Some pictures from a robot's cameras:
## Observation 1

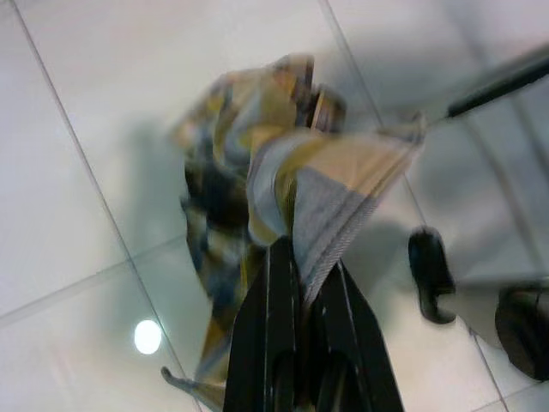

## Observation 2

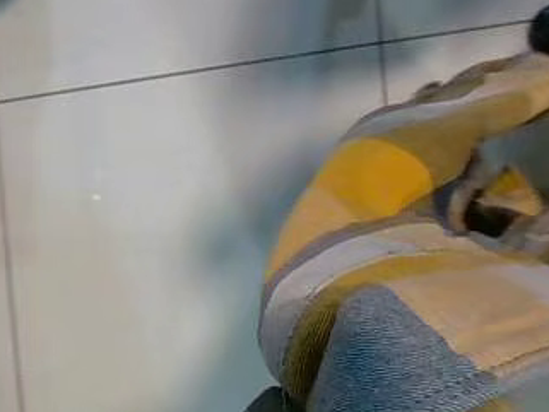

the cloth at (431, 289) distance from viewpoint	0.093 metres
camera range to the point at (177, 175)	0.981 metres
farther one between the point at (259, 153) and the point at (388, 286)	The point at (259, 153)
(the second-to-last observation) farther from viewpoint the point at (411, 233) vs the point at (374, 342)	The point at (411, 233)
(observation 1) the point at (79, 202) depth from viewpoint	0.714 metres
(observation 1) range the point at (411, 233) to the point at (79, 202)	0.686 metres
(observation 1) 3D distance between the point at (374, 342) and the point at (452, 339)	0.759 metres
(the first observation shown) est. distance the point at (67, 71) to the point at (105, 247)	0.370 metres
